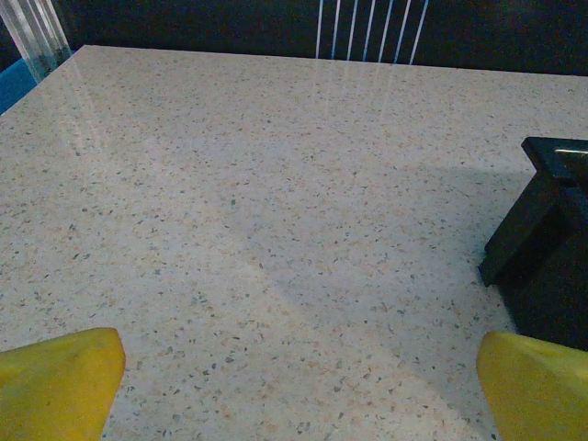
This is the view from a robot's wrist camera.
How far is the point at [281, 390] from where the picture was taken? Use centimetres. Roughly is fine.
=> About 17 centimetres.
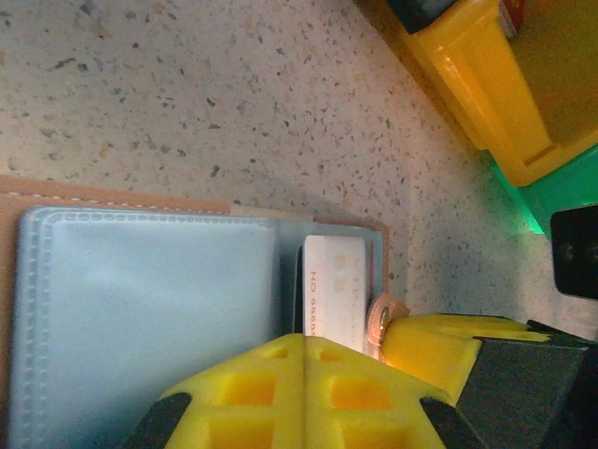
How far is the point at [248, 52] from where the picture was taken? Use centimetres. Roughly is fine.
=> About 13 centimetres.
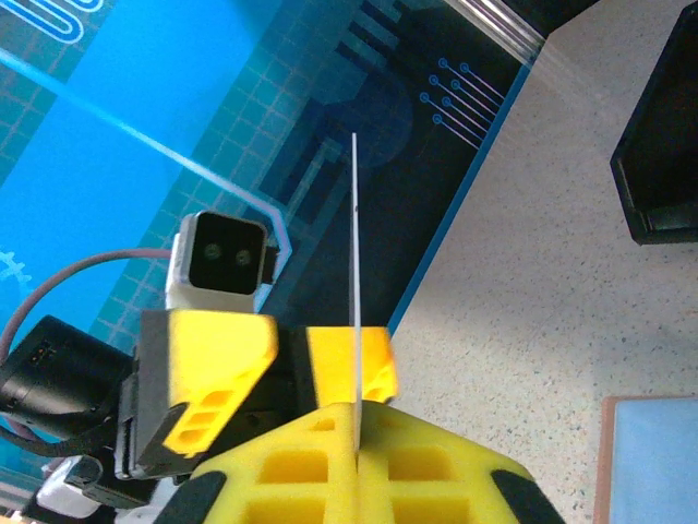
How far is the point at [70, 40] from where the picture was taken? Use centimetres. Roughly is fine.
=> About 61 centimetres.
